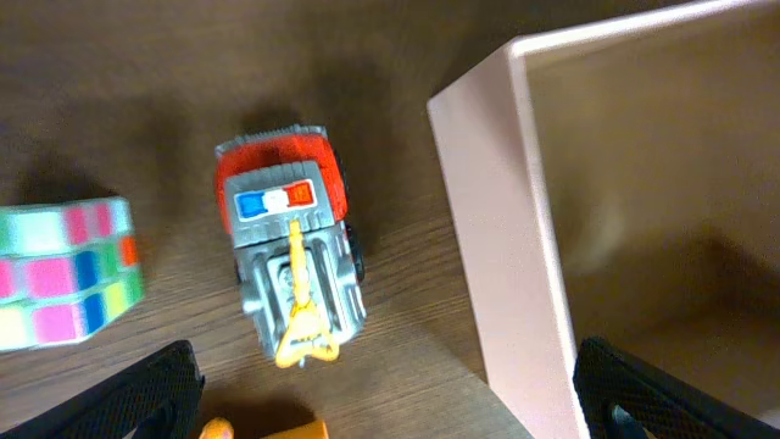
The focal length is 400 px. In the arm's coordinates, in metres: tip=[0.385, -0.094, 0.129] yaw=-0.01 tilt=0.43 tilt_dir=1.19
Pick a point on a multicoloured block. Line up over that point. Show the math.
Multicoloured block: at (71, 285)
Where the gripper would land: (359, 289)
Gap right in the image ≈ -0.115 m
Gap up in the image ≈ 0.003 m
Image right, in the arm's axes = (cos(yaw), sin(yaw)) = (cos(-0.01), sin(-0.01)) = (1.000, -0.010)
Image up, in the arm's axes = (-sin(yaw), cos(yaw)) = (0.010, 1.000)
Move = gap right × image right + gap up × image up = -0.115 × (1.000, -0.010) + 0.003 × (0.010, 1.000) = (-0.115, 0.004) m
New position = tip + move = (0.385, -0.094) + (-0.115, 0.004) = (0.270, -0.090) m
Distance to move = √((-0.115)² + 0.004²) = 0.115 m
Lined up to begin with (within 0.02 m)? 0.115 ≥ 0.02, so no
